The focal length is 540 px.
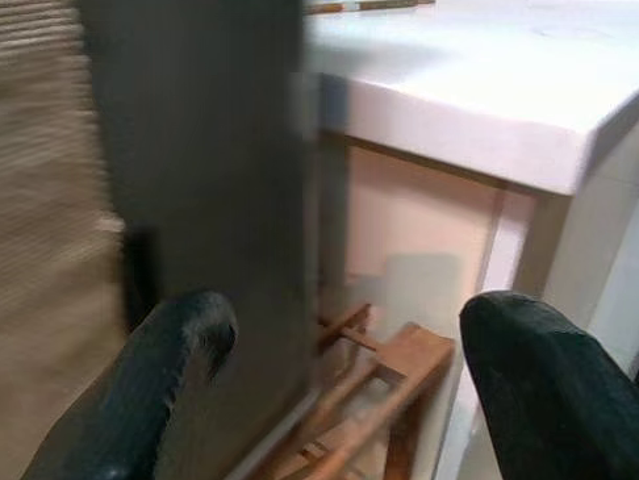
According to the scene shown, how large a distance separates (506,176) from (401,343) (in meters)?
0.135

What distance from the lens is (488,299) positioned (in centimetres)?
9.8

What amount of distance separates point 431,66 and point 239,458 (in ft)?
0.820

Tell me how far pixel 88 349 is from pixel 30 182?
4.9cm

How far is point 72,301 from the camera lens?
0.134 m

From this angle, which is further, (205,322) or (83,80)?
(83,80)

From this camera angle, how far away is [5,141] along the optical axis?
11.1cm

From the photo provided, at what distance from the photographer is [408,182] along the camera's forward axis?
0.326 meters

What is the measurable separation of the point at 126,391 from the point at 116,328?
0.089 meters

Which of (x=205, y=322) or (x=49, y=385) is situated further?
(x=49, y=385)

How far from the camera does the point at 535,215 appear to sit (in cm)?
28.7

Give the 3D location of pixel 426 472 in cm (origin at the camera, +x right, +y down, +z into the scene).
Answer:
(9.1, 19.8, 44.9)

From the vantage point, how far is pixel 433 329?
14.68 inches

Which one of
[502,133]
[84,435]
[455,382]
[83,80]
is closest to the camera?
[84,435]

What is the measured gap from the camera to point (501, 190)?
0.942ft

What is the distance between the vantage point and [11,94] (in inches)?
4.29

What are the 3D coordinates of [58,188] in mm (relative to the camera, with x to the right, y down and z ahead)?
(-60, -12, 123)

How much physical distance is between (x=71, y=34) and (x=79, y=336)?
0.242ft

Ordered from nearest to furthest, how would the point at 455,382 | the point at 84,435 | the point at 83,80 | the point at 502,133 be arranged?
1. the point at 84,435
2. the point at 83,80
3. the point at 502,133
4. the point at 455,382

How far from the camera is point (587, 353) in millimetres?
71

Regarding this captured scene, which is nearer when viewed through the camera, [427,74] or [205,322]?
[205,322]

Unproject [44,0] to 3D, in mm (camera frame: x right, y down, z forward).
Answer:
(-56, -49, 109)

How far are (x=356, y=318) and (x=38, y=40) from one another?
12.09 inches
